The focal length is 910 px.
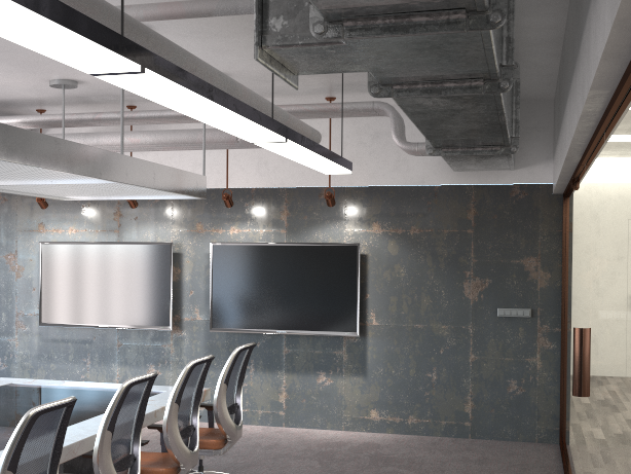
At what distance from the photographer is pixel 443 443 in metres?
8.89

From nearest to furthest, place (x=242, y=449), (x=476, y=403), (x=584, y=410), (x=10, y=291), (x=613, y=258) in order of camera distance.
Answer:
(x=613, y=258), (x=584, y=410), (x=242, y=449), (x=476, y=403), (x=10, y=291)

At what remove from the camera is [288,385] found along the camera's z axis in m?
9.59

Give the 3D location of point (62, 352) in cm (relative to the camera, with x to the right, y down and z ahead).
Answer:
(-288, 131, 1019)

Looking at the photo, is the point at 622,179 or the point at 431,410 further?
the point at 431,410

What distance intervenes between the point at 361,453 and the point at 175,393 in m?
3.21

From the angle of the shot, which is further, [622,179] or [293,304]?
[293,304]

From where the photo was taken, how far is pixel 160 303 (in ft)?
32.2

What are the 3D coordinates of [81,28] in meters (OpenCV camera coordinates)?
(-0.72, -0.64, 2.80)

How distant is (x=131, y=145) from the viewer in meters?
8.19

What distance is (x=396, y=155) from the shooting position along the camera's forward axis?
9.39 metres

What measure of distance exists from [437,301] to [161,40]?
17.6 ft

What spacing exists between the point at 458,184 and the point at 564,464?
9.53ft

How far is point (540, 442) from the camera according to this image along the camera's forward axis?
900 centimetres

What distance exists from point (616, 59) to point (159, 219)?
293 inches

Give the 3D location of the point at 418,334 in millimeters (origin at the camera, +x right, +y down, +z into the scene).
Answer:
(1046, 994, 9295)

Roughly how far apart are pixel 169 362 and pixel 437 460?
3.27 m

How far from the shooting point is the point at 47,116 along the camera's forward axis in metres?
8.85

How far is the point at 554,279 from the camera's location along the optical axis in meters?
9.02

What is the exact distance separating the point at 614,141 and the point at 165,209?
21.9ft

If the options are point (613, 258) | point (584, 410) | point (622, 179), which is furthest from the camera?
point (584, 410)

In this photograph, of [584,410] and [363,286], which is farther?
[363,286]

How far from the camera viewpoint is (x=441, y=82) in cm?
460
